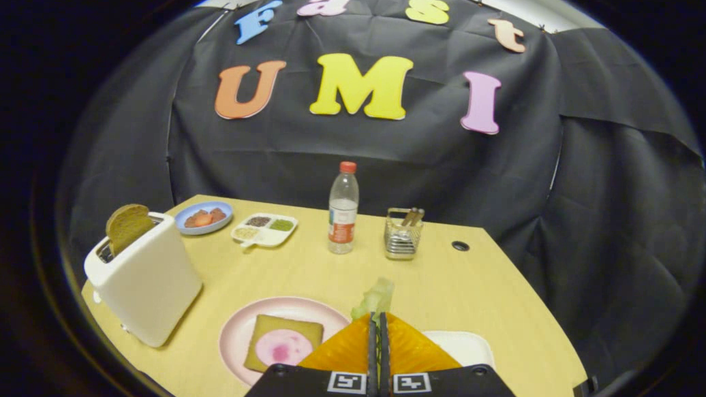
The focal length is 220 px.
Tell me if the white divided dish at [264, 229] is nearer to the camera than 1000 mm. (yes/no)
Yes
What is the direct line distance between the white divided dish at [264, 229] and the white tray at [467, 345] (mm)? Digits only.
558
Need to know the nearer one: the wooden table at [490, 289] or the spot at pixel [407, 102].
wooden table at [490, 289]
Going by depth from the camera, is the pink plate at [236, 334] the nearer one relative to the spot at pixel [324, 143]? (yes/no)
Yes
whats closer to the camera the spot at pixel [550, 298] or the white tray at [467, 345]
white tray at [467, 345]
